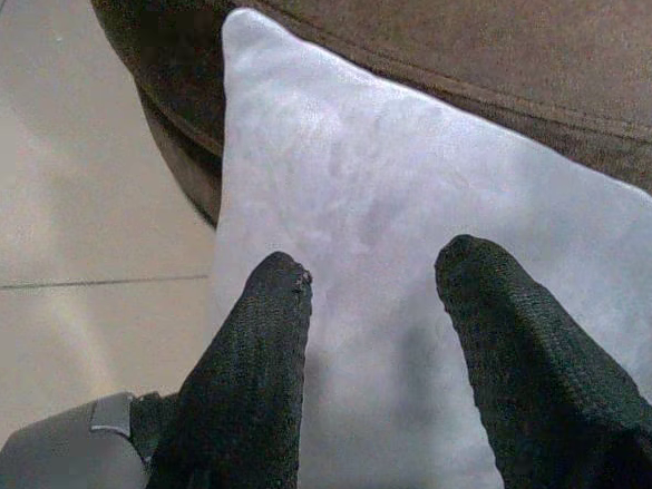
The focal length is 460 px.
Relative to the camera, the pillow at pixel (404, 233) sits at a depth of 7 inches.
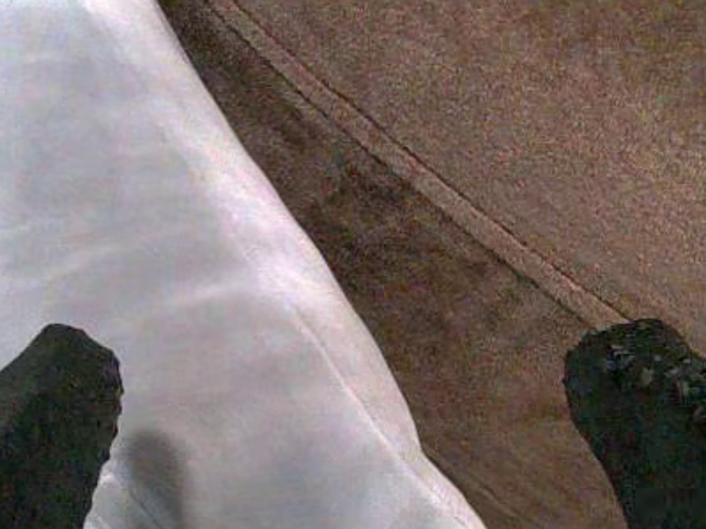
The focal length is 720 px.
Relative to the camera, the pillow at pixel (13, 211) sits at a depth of 6 inches.
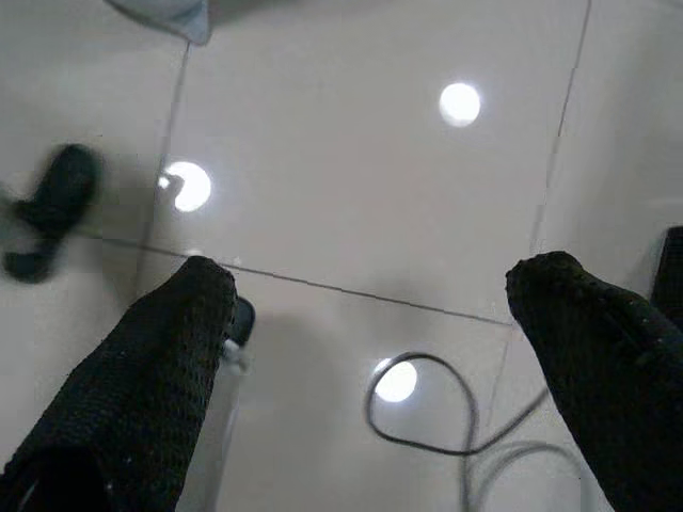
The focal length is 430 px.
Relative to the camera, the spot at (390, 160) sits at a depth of 25 inches.
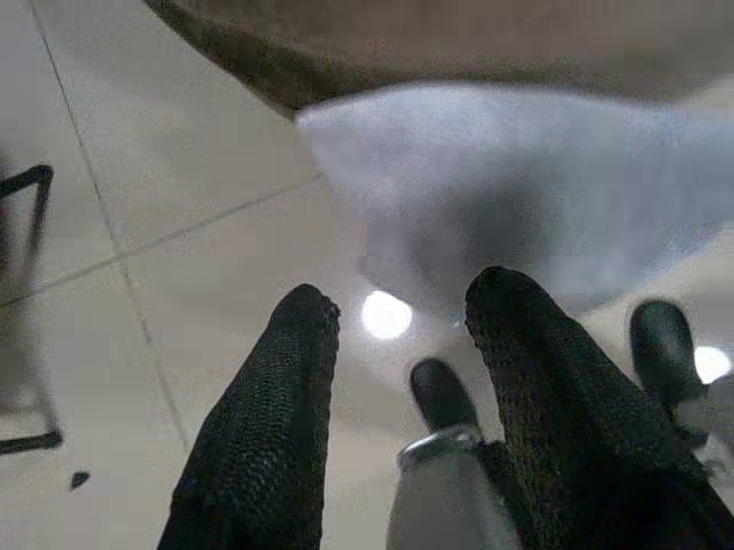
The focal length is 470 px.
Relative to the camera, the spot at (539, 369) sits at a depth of 3 inches.
